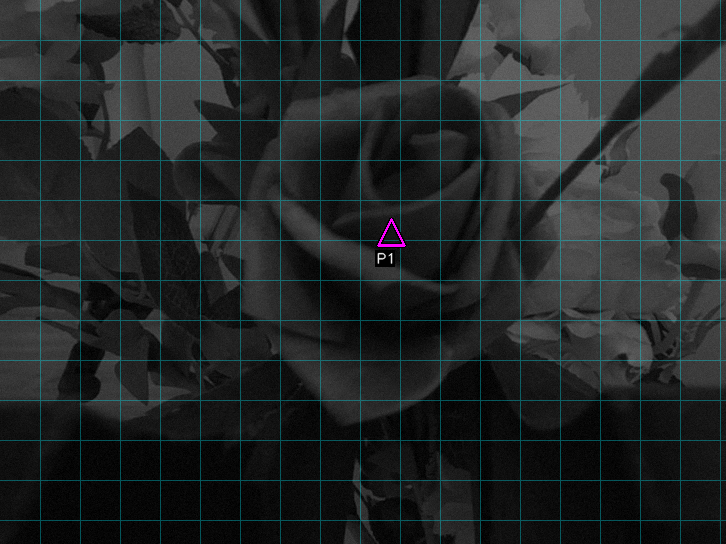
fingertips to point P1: 76 mm
